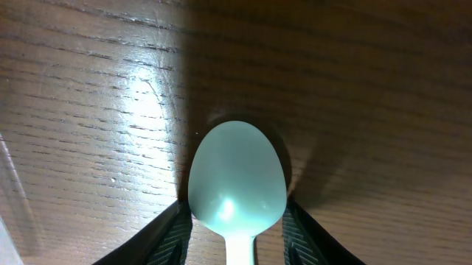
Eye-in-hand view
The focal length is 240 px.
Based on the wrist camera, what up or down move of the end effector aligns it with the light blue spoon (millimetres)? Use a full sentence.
Measured in the wrist cam image, the light blue spoon's vertical distance from the end effector's aim line is 26 mm up.
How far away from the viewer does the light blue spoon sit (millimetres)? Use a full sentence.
The camera sees the light blue spoon at a depth of 74 mm.
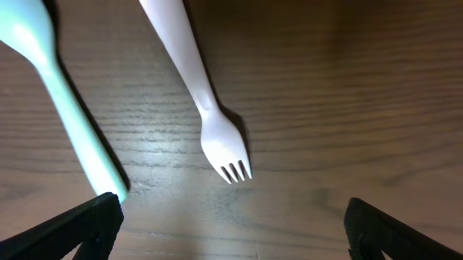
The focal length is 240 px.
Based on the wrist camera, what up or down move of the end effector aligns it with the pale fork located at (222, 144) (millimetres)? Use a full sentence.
Measured in the wrist cam image, the pale fork located at (222, 144)'s vertical distance from the end effector's aim line is 1 mm up.
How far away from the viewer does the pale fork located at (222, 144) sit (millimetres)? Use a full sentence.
The camera sees the pale fork located at (222, 144) at a depth of 148 mm.
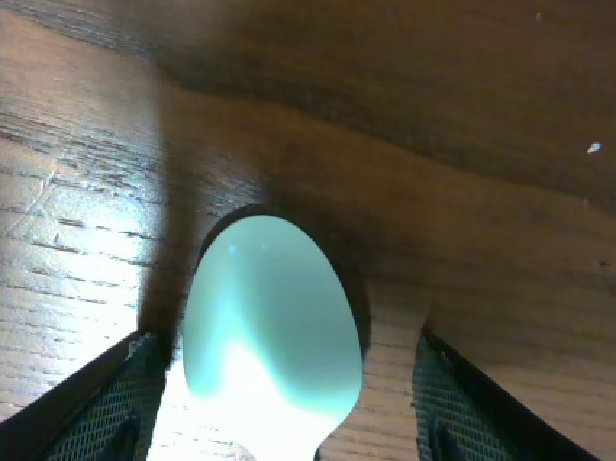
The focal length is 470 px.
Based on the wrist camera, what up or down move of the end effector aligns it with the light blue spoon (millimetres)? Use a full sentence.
Measured in the wrist cam image, the light blue spoon's vertical distance from the end effector's aim line is 14 mm up.
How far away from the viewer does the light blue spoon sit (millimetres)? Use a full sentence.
The camera sees the light blue spoon at a depth of 83 mm.
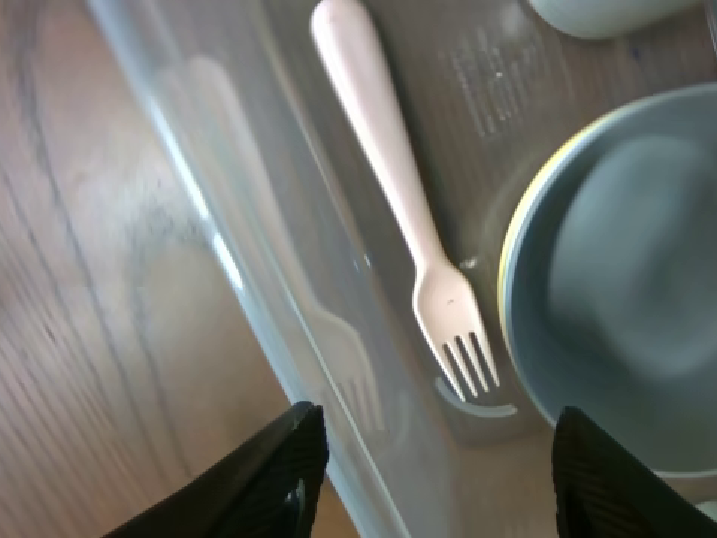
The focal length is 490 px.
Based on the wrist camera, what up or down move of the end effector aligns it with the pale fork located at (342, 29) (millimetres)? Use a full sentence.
Measured in the wrist cam image, the pale fork located at (342, 29)'s vertical distance from the end effector's aim line is 77 mm up.
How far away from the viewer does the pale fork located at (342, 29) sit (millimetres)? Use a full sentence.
The camera sees the pale fork located at (342, 29) at a depth of 180 mm.
